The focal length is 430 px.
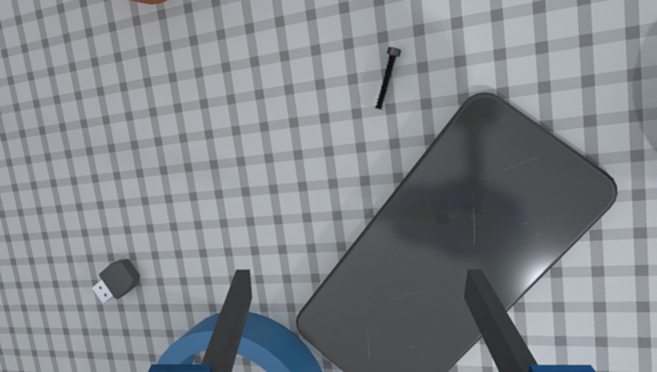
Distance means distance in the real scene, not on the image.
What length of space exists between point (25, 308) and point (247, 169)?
0.193 meters

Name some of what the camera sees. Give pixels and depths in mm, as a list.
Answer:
- plug (116, 280): 249 mm
- phone (450, 226): 190 mm
- bolt (387, 74): 191 mm

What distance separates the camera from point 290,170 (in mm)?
216

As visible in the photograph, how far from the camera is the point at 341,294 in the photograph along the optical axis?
0.690 feet

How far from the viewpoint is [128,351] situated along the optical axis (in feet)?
0.874

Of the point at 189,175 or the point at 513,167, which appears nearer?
the point at 513,167

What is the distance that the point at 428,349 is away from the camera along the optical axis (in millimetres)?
202

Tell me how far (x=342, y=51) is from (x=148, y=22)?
10.7cm

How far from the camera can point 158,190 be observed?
9.49 inches

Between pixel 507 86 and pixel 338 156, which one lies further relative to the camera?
pixel 338 156

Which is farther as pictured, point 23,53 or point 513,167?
point 23,53

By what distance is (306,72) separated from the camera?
0.206 m

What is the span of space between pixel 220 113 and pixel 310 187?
0.061 m

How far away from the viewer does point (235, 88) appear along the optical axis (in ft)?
0.714

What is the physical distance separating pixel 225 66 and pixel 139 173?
0.080 metres

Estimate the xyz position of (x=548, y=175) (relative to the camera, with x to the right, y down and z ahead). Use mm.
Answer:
(90, -4, 176)

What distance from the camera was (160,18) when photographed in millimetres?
223

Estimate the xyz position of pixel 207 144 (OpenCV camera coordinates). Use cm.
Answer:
(-6.4, -2.2, 22.8)
